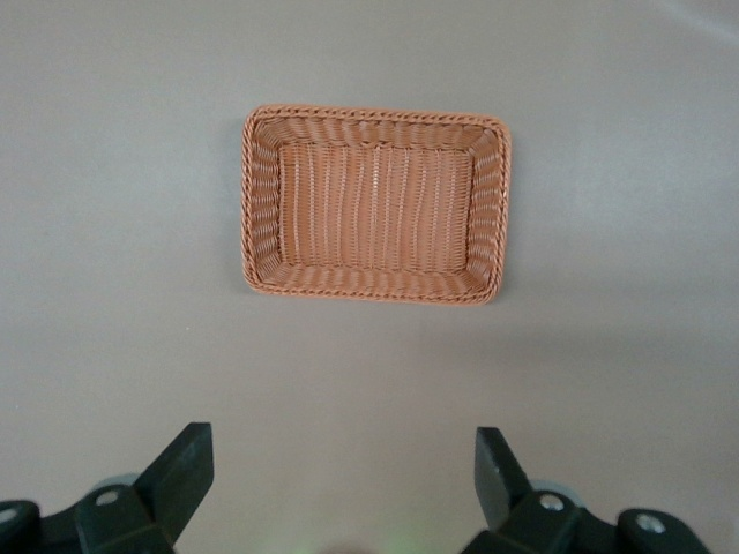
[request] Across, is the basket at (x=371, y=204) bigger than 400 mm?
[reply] No
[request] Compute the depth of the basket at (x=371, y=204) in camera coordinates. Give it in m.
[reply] 0.63 m
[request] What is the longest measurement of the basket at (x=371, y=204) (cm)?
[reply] 34 cm
